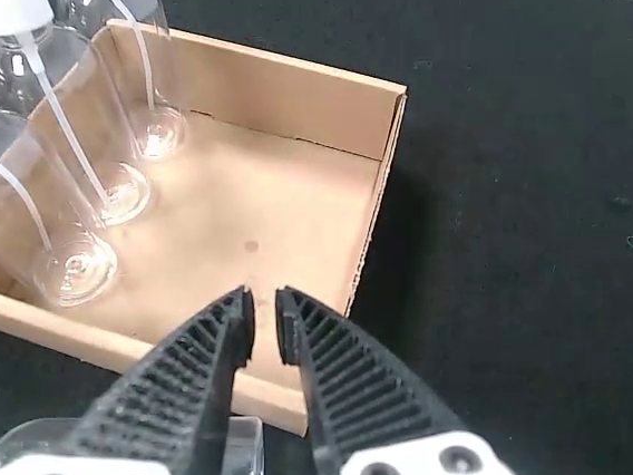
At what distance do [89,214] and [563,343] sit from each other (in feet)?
0.734

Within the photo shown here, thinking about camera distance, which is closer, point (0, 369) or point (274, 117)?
point (0, 369)

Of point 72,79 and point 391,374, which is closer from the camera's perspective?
point 391,374

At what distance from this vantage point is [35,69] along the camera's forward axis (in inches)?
6.62

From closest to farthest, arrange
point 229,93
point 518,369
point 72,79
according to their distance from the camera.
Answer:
point 72,79, point 518,369, point 229,93

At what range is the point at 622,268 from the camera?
244mm

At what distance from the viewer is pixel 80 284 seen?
22.8 centimetres

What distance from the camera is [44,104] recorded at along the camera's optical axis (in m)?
0.179

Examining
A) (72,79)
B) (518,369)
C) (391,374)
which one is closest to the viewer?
(391,374)

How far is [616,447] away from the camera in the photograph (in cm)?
20.6

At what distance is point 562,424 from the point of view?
8.25 inches

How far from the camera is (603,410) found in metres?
0.213

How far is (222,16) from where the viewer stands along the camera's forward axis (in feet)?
1.053

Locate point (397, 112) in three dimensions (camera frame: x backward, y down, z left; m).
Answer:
(-0.226, -0.056, -0.036)

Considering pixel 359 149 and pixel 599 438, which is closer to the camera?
pixel 599 438

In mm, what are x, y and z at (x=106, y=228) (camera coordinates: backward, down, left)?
(-243, -5, 102)

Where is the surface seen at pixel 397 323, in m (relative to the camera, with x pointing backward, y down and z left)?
(-0.227, 0.038, -0.036)

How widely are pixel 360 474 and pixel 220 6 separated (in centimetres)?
31.8

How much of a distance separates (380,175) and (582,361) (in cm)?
11.7

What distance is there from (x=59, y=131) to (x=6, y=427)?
0.119 m

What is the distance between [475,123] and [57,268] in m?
0.228

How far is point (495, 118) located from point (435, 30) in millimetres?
76

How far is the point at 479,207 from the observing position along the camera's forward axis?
258 millimetres
